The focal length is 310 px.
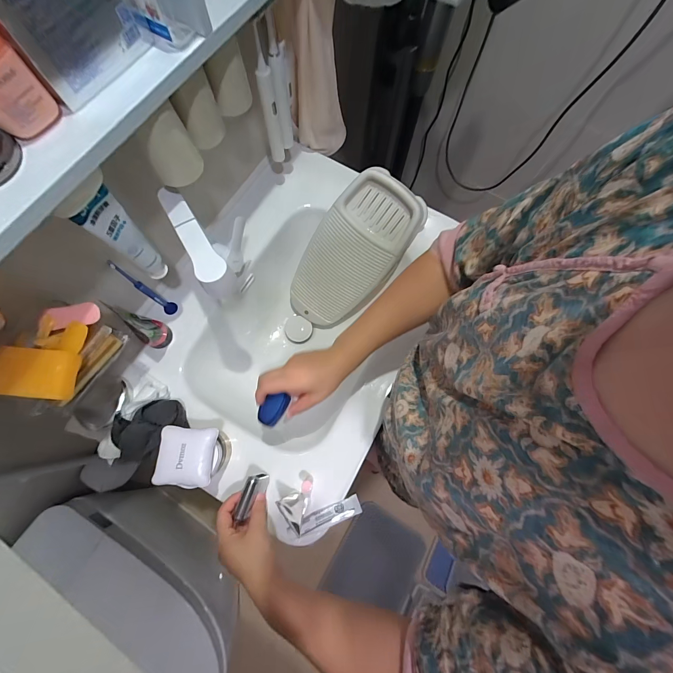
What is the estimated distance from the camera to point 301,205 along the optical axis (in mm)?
693

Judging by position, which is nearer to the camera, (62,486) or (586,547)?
(586,547)

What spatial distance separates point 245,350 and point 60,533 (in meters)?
0.77

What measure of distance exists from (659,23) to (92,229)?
3.390 ft

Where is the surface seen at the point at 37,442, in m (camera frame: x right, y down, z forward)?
(-0.747, 0.265, 0.772)

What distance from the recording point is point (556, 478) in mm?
184

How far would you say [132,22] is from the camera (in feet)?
0.98

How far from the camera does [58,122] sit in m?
0.29

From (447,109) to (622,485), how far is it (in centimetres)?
108.6

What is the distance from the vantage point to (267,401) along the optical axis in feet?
1.49

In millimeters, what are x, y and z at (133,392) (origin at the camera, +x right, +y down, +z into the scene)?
(-362, 99, 550)

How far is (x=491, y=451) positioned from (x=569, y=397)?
0.07m

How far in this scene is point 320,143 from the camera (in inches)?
28.00

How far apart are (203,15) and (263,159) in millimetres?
380

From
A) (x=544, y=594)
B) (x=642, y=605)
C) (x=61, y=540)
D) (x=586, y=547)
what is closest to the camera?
(x=642, y=605)

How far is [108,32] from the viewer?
0.29 meters

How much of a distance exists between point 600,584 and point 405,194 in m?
0.61

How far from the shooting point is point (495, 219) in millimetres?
329

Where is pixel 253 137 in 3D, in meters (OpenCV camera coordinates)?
(-0.174, -0.416, 0.643)

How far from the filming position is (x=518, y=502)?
0.20m

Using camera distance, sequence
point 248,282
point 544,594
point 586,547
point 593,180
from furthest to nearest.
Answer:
point 248,282 > point 593,180 > point 544,594 > point 586,547

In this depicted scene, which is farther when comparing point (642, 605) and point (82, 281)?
point (82, 281)

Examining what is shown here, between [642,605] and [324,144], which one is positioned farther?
[324,144]
